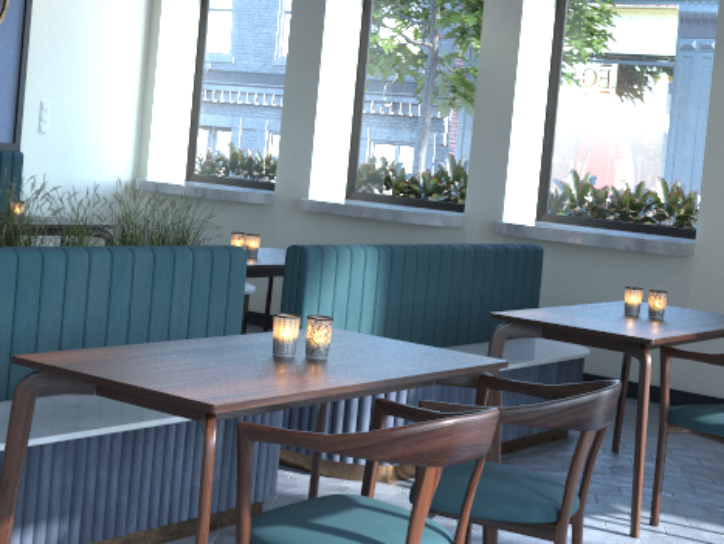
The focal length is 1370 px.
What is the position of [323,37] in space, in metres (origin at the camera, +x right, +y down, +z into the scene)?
(-0.28, -1.71, 9.95)

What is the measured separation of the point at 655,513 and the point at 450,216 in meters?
3.94

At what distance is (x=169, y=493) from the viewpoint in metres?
4.56

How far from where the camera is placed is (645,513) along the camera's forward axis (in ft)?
19.0

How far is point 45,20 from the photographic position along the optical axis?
9.95 metres

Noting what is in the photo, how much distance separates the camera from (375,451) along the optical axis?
10.2ft

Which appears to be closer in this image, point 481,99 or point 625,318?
point 625,318

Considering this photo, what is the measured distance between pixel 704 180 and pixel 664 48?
1108 mm

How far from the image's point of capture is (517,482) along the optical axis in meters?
3.93

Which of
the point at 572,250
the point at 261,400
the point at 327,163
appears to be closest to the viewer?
the point at 261,400

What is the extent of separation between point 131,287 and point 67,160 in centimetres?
569

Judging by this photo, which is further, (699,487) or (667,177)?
(667,177)

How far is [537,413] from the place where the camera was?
12.2ft

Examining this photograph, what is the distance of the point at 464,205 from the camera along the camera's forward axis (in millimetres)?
9884

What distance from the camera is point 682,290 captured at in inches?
336

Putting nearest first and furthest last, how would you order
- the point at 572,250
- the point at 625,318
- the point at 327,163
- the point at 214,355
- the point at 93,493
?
the point at 214,355
the point at 93,493
the point at 625,318
the point at 572,250
the point at 327,163

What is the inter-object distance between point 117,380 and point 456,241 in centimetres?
618

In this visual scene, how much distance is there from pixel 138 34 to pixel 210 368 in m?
7.56

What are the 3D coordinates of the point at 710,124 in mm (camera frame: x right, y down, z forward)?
(2087, -890, 8402)

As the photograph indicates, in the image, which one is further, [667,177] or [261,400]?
[667,177]

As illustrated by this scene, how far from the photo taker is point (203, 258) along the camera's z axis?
5188 millimetres

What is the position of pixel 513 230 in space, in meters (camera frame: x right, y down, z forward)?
(0.96, -0.27, 8.81)

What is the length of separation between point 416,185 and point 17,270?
5.93 metres
